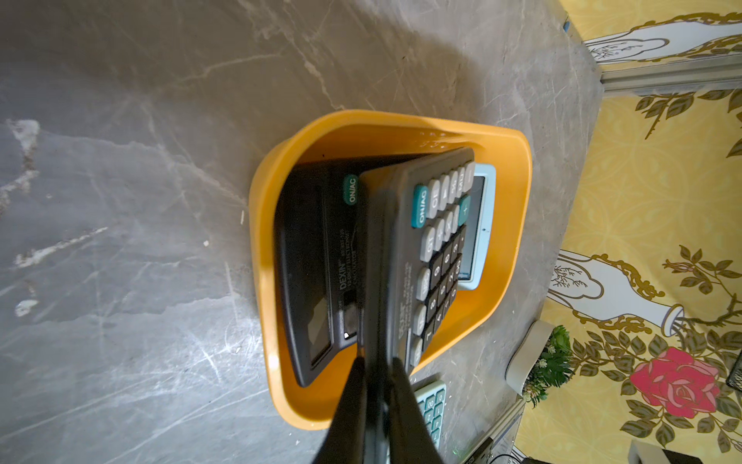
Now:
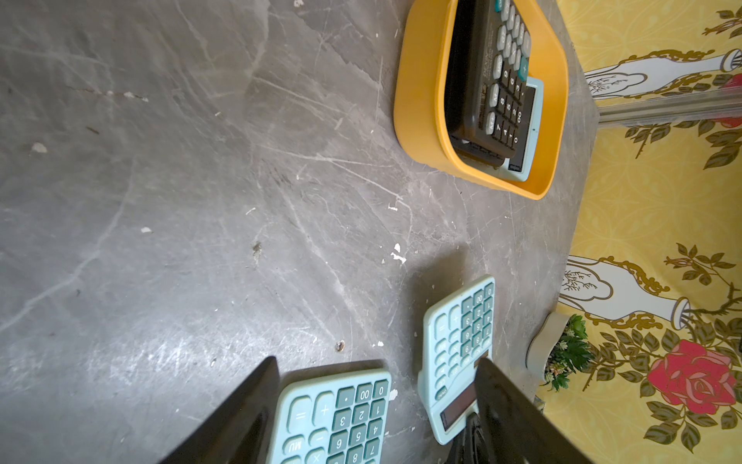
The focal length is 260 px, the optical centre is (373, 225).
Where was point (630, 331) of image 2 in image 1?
[617, 332]
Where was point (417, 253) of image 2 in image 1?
hidden
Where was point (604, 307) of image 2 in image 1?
[593, 306]
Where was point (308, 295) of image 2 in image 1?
out of view
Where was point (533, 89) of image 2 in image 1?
[482, 180]
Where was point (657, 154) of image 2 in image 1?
[672, 135]
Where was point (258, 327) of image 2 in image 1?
out of view
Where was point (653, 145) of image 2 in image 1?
[668, 122]
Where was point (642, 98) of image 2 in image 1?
[662, 61]
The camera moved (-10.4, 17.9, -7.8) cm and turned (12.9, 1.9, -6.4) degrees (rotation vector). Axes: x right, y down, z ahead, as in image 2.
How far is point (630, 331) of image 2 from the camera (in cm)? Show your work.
Same point in image 1: (617, 332)
Lens distortion: small
Corrected for the turn = (617, 332) rotated by (-12.9, -1.9, 6.4) degrees = (616, 435)
Disparity in y = 435 - 331 = 104 px
Pixels from centre = 435 - 225 = 210 px
Depth = (focal length × move down - pixels from centre × move ahead) / disparity = (260 × 17.9 - 210 × (-7.8)) / 104 = (4654 - (-1638)) / 104 = 6292 / 104 = 60.5 cm
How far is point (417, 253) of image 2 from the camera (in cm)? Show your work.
Same point in image 1: hidden, so can't triangulate
Depth by eye ≈ 28.7 cm
